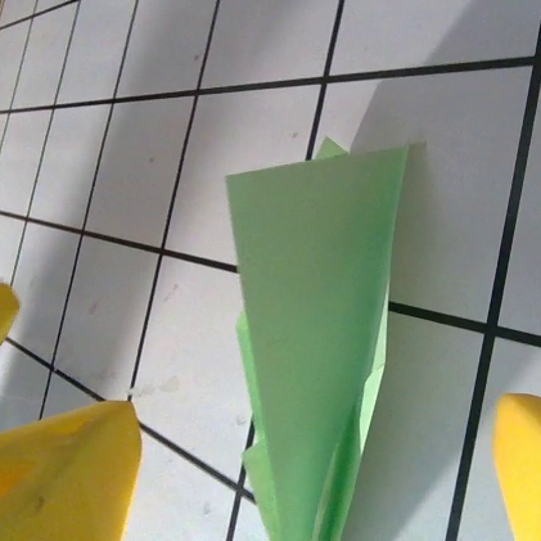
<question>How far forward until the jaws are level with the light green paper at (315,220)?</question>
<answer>10 centimeters</answer>
